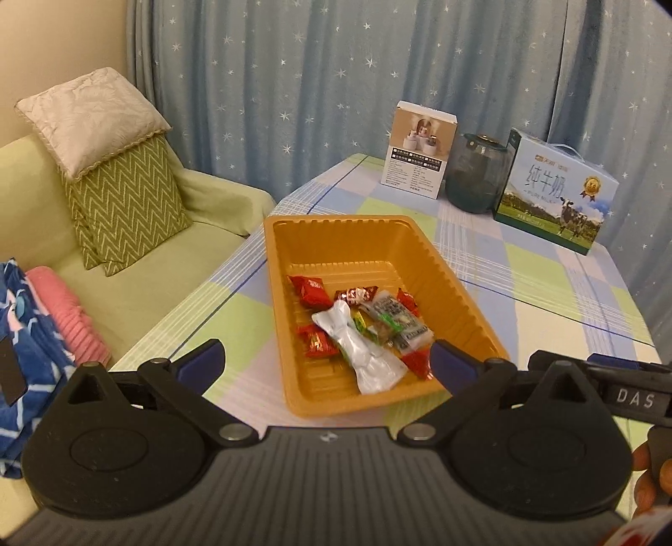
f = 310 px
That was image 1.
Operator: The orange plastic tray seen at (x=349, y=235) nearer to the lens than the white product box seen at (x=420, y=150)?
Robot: Yes.
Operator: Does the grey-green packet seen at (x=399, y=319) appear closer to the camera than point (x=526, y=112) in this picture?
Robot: Yes.
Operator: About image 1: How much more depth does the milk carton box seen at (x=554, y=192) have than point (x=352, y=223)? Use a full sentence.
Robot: Compared with point (x=352, y=223), the milk carton box seen at (x=554, y=192) is farther from the lens by 11.1 centimetres.
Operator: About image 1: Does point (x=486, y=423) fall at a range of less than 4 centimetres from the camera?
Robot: No.
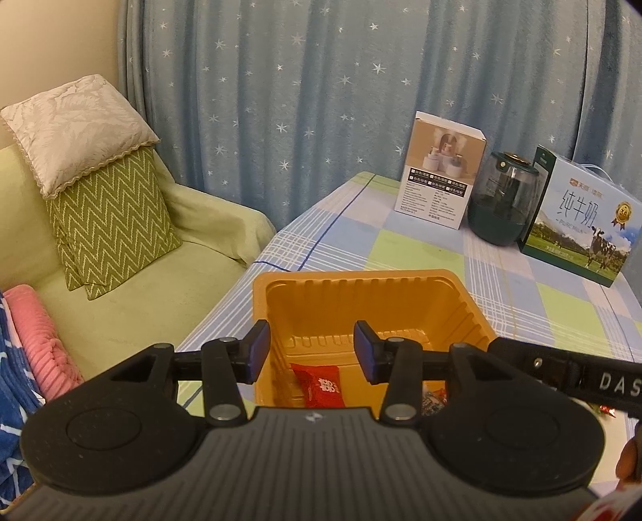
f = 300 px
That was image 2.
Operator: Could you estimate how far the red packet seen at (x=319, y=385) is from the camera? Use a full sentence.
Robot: The estimated depth of the red packet seen at (x=319, y=385) from the camera is 22.3 centimetres.
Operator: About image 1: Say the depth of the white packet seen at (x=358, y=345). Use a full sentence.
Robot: The z-distance from the camera to the white packet seen at (x=358, y=345) is 30.6 centimetres.
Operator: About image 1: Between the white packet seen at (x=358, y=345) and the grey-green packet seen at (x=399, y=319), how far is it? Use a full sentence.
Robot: The real-world distance between the grey-green packet seen at (x=399, y=319) and the white packet seen at (x=358, y=345) is approximately 6.9 centimetres.
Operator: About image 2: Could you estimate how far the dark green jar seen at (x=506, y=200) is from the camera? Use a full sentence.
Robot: The dark green jar seen at (x=506, y=200) appears at a camera distance of 45.5 centimetres.
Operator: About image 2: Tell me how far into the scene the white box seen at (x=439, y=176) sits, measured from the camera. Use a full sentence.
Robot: The camera sees the white box seen at (x=439, y=176) at a depth of 49.1 centimetres.
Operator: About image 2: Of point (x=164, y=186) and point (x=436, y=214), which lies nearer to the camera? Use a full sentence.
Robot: Between point (x=164, y=186) and point (x=436, y=214), the lens is nearest to point (x=436, y=214).
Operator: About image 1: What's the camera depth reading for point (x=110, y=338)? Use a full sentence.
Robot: The estimated depth of point (x=110, y=338) from the camera is 64.7 centimetres.
